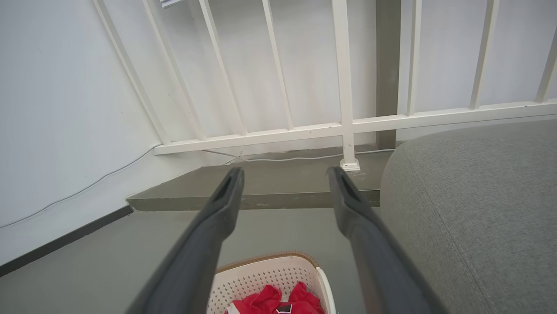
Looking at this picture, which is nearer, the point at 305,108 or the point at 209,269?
the point at 209,269

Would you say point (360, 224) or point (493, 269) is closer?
point (360, 224)

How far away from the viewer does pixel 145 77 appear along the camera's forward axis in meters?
0.866

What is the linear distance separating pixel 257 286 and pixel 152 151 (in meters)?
0.787

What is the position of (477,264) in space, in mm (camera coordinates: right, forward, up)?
(204, 211, -112)

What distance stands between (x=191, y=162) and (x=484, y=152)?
3.602ft

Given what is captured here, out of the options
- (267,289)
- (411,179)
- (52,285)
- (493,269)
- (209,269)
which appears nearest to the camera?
(209,269)

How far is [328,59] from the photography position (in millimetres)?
883

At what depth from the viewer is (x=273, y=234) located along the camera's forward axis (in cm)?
71.3

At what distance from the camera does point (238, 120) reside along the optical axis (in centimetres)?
82.3

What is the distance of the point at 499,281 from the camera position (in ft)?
0.619

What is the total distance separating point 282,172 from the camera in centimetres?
91.7

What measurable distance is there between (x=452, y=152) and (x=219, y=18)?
94.5 centimetres

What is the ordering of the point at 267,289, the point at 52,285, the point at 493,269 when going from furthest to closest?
the point at 52,285, the point at 267,289, the point at 493,269

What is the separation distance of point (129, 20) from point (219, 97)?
1.461 feet

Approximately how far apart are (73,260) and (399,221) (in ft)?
3.794

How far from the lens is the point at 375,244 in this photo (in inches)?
2.66

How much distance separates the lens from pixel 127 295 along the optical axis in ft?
2.065

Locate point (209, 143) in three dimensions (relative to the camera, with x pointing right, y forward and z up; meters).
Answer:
(-0.297, 0.903, 0.052)

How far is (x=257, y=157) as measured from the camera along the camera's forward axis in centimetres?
109.1

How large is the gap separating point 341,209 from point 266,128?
1018 millimetres

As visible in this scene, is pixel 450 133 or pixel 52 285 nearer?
pixel 450 133

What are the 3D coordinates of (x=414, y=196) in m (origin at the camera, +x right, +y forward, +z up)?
(0.216, 0.337, -0.065)
